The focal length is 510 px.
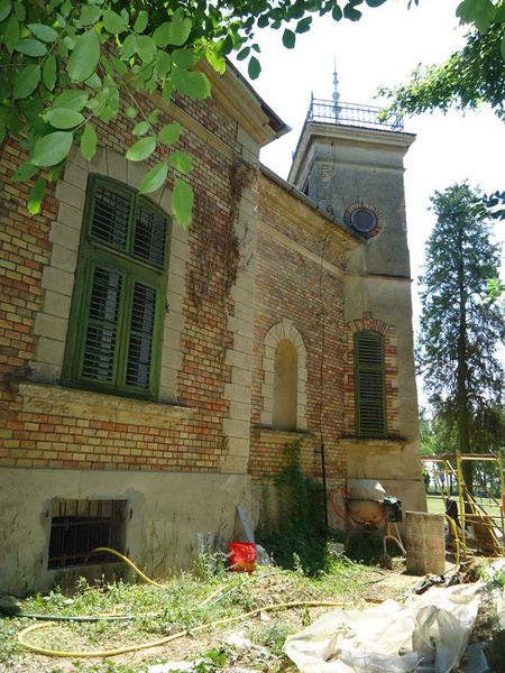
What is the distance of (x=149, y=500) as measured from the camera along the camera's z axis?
5.89 meters

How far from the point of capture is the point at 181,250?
695 centimetres

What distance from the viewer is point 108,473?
5.52 meters

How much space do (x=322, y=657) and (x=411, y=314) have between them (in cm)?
1008

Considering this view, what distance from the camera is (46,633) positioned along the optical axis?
3.87m

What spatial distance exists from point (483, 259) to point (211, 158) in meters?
16.7

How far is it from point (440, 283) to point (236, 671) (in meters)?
20.2

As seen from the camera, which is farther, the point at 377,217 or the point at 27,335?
the point at 377,217

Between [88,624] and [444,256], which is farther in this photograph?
[444,256]

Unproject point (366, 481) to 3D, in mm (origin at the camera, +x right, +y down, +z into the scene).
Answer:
(2337, 2981, 10445)

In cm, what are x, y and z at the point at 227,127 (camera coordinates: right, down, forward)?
(-40, -333, 811)

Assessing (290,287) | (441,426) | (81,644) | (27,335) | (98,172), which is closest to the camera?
(81,644)

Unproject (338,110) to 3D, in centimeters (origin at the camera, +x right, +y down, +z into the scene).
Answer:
(237, -624, 1405)

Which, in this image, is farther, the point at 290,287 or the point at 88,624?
the point at 290,287

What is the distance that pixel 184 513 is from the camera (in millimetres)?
6250

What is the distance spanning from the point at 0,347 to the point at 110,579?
272 centimetres

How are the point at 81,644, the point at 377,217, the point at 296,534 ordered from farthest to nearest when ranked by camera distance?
1. the point at 377,217
2. the point at 296,534
3. the point at 81,644

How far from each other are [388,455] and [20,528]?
8561 millimetres

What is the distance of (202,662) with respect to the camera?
11.0 feet

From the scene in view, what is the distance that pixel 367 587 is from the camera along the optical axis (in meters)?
7.25

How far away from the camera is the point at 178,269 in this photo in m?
6.87

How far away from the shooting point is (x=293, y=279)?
35.0 feet

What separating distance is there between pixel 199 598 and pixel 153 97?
20.2 feet
